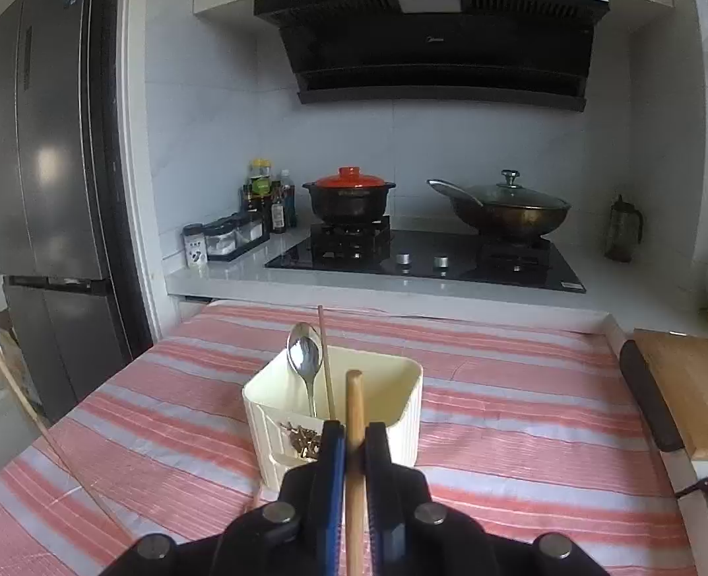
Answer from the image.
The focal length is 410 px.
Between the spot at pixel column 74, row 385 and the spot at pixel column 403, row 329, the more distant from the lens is the spot at pixel column 74, row 385.
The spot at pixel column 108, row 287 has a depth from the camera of 37.3 inches.
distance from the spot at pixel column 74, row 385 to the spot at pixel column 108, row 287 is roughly 21.8 inches
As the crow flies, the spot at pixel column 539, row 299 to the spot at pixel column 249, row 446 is 23.4 inches.
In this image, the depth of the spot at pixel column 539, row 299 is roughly 29.2 inches.
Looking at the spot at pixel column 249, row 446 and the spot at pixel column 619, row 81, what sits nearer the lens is the spot at pixel column 249, row 446.
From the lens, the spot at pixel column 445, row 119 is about 46.1 inches away.
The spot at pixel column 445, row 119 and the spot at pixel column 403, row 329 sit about 30.0 inches from each other.
